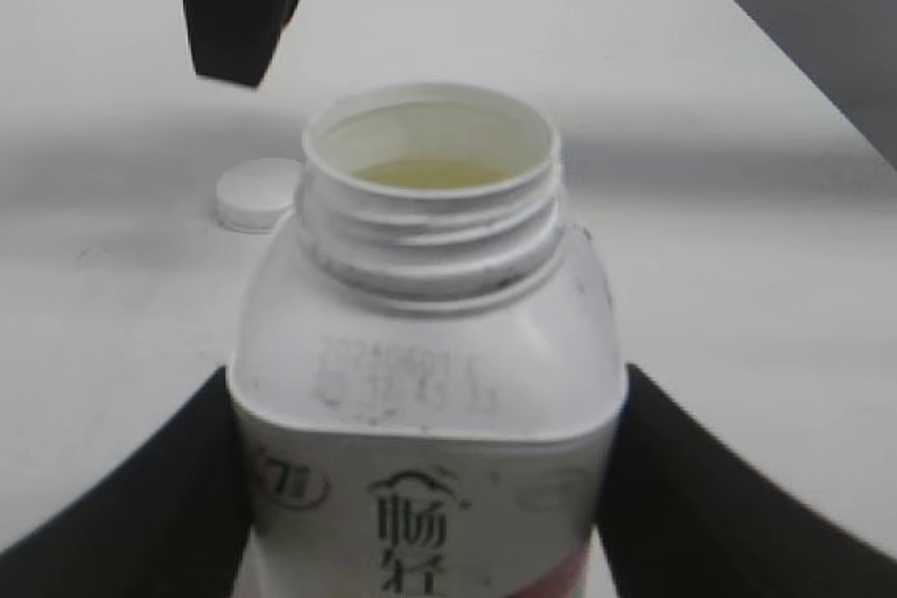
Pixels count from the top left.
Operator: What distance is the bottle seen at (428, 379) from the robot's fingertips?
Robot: 26 millimeters
